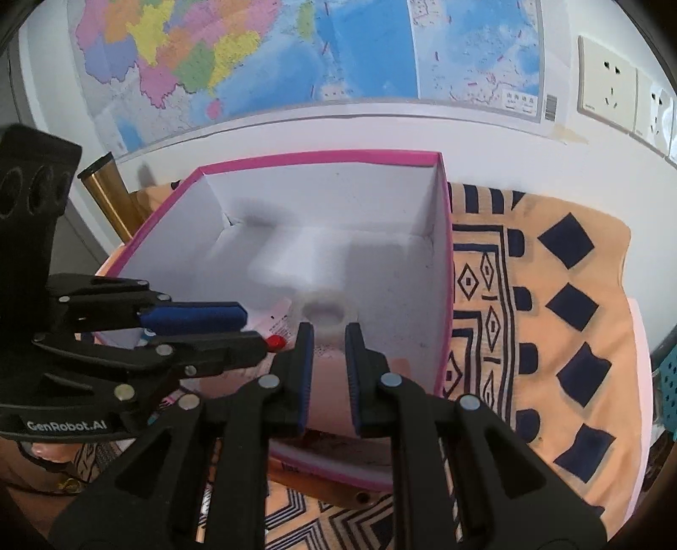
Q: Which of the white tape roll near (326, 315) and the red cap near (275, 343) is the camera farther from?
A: The white tape roll
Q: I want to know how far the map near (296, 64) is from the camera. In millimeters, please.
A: 222 millimeters
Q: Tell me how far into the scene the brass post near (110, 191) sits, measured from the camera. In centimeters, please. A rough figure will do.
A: 35 centimeters
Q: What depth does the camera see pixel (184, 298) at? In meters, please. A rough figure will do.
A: 0.29 meters
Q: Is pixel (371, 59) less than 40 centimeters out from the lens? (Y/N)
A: Y
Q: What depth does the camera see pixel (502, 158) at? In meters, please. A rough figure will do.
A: 0.21 meters
